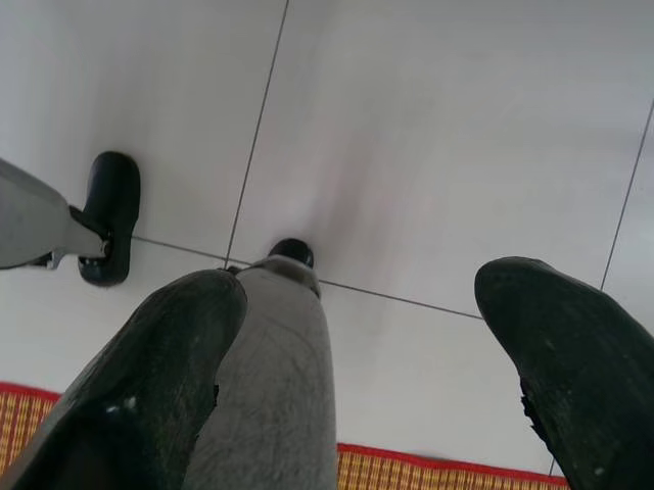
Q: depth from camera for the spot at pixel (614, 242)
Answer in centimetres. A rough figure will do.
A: 59
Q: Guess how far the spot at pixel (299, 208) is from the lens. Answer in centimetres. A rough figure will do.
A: 59
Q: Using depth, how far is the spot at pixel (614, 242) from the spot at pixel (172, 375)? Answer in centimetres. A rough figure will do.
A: 67
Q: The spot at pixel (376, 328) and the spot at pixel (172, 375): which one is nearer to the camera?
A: spot at pixel (172, 375)
